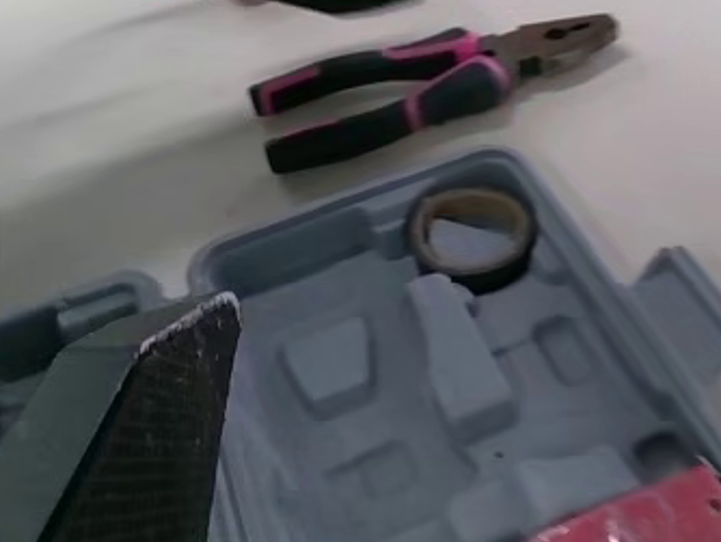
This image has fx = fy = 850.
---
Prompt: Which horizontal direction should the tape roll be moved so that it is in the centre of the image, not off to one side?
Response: Left

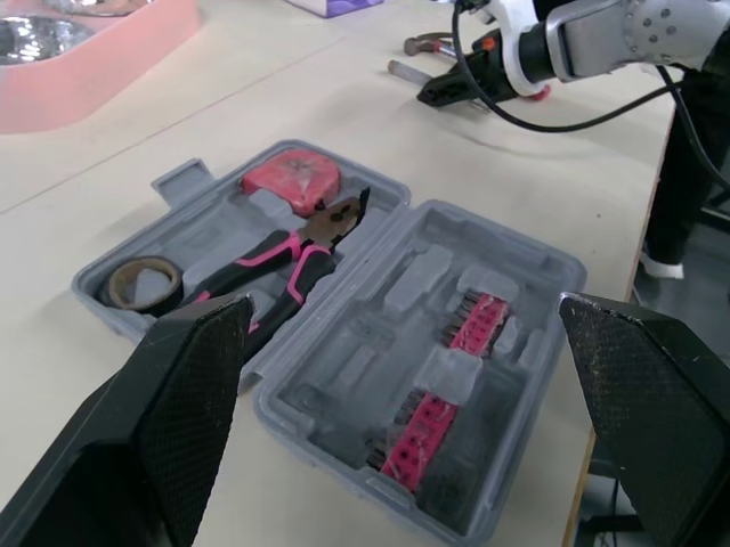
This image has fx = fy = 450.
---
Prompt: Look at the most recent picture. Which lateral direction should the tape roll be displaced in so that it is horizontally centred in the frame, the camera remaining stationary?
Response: Right

